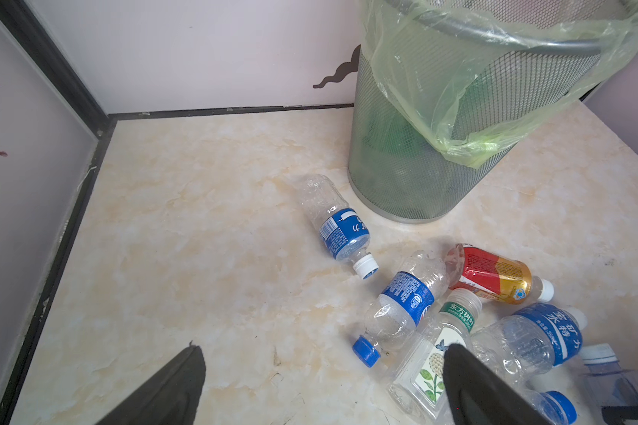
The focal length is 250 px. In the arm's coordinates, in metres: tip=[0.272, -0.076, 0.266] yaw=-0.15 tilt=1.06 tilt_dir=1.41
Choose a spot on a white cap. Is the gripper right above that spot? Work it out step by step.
White cap: pixel (598, 354)
Going straight down, the gripper lands at: (312, 389)
Gap right in the picture ≈ 0.364 m
Gap up in the picture ≈ 0.033 m
Picture right, in the arm's axes = (cos(yaw), sin(yaw)) = (cos(-0.15), sin(-0.15)) = (0.989, -0.149)
Picture up, in the arm's axes = (-sin(yaw), cos(yaw)) = (0.149, 0.989)
Move = gap right · picture right + gap up · picture up = 0.364 · (0.989, -0.149) + 0.033 · (0.149, 0.989) = (0.365, -0.022) m
Goal = tip + move = (0.272, -0.076) + (0.365, -0.022) = (0.637, -0.098) m
Distance to move = √(0.365² + (-0.022)²) = 0.366 m
Lined up (within 0.02 m)? 0.366 ≥ 0.02, so no
